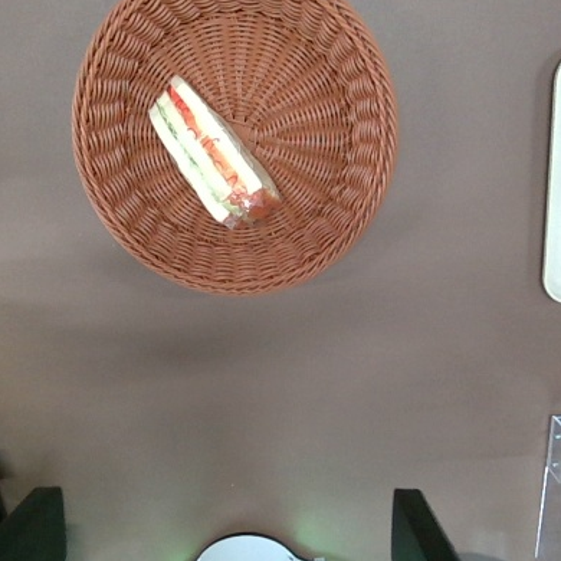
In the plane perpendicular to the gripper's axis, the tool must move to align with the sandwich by 4 centimetres left and 14 centimetres up.
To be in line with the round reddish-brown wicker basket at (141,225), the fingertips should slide 12 centimetres left.
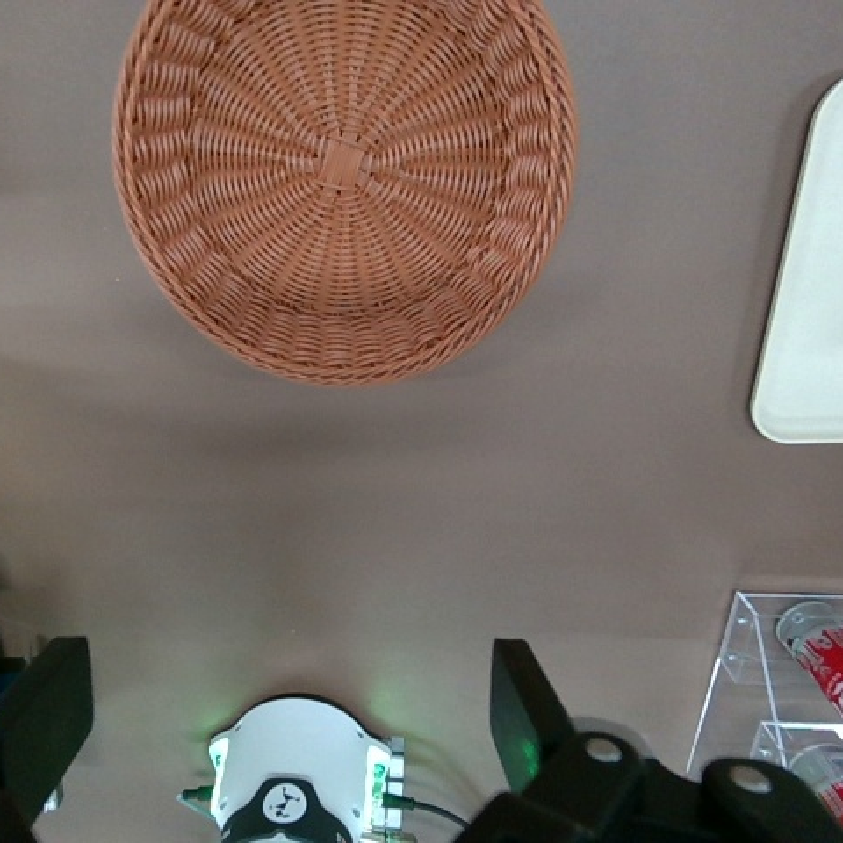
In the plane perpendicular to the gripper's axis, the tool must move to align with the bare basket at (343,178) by 1 centimetre right and 17 centimetres up.
